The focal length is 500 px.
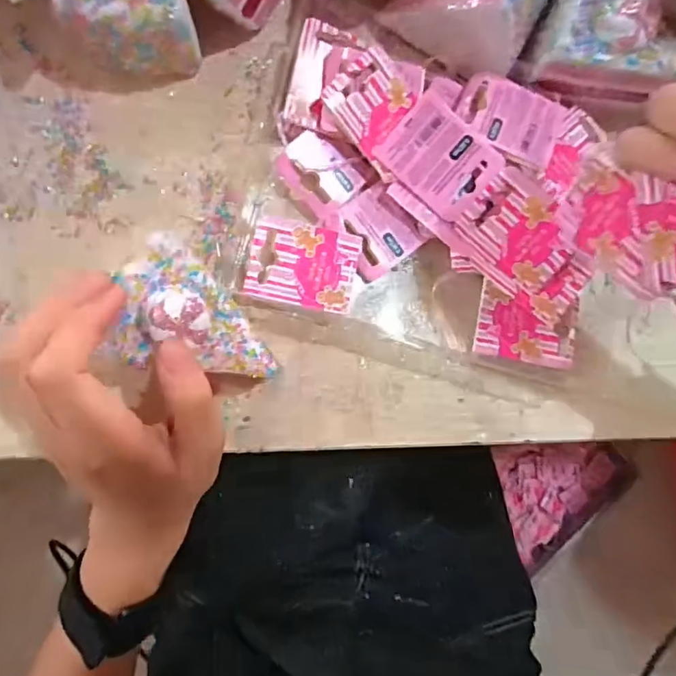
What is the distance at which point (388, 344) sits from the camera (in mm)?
291

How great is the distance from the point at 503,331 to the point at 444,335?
0.113 ft

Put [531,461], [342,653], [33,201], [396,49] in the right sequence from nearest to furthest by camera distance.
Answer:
1. [33,201]
2. [396,49]
3. [342,653]
4. [531,461]

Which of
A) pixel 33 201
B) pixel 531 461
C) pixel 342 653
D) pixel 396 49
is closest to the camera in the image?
pixel 33 201

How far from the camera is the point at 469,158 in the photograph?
10.74 inches

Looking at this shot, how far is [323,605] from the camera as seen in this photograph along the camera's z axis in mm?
347

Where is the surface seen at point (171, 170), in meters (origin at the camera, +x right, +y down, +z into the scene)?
(-0.095, -0.096, 0.279)

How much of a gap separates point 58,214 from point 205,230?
8.0 cm

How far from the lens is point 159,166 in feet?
0.914

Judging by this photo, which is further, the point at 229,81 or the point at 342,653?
the point at 342,653

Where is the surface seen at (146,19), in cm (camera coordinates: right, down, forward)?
(-9.3, -15.4, 23.2)

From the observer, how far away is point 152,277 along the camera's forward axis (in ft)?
0.731

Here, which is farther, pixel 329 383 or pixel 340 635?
pixel 340 635

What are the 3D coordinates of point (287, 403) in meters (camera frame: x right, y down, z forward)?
(-0.029, 0.036, 0.282)

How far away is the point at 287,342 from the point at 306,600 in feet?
0.609

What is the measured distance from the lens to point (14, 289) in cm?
26.4

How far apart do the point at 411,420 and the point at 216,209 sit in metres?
0.165

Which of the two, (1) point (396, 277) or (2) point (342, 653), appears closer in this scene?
(1) point (396, 277)

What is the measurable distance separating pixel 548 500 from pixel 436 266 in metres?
0.861

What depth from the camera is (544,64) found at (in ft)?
0.896

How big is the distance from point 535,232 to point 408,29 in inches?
5.60

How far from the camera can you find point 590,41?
0.859 feet

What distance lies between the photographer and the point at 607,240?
228mm
